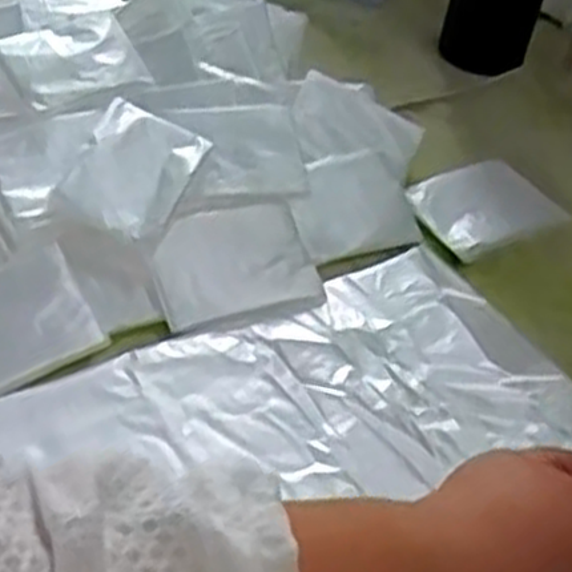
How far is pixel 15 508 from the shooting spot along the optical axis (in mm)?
284

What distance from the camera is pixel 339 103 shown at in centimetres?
64.2

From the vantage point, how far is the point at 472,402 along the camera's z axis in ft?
1.71

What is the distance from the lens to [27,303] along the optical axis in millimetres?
504

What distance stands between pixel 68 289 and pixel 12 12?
245 millimetres

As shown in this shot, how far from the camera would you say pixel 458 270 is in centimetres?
59.0

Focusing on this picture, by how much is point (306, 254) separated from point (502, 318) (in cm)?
11.1

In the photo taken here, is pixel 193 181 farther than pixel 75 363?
Yes

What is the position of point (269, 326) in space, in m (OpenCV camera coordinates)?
(-0.010, 0.021, 0.535)

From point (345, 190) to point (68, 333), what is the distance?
19.3 centimetres

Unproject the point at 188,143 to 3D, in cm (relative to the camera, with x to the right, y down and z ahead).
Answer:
(-5.7, -8.4, 56.9)

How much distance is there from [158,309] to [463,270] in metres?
0.18

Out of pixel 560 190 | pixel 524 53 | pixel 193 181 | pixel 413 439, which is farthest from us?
pixel 524 53

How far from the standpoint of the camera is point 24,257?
1.693 feet

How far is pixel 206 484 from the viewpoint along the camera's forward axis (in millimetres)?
330

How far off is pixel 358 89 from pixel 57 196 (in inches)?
9.15

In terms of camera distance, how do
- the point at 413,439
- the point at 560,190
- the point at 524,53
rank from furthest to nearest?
the point at 524,53 > the point at 560,190 > the point at 413,439

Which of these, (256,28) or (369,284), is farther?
(256,28)

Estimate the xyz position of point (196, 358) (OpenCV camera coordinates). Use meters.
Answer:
(-0.047, 0.037, 0.519)

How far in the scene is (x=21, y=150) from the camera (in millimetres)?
548

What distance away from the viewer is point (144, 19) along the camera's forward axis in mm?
634

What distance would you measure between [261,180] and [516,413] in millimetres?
186

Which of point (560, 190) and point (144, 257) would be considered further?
point (560, 190)
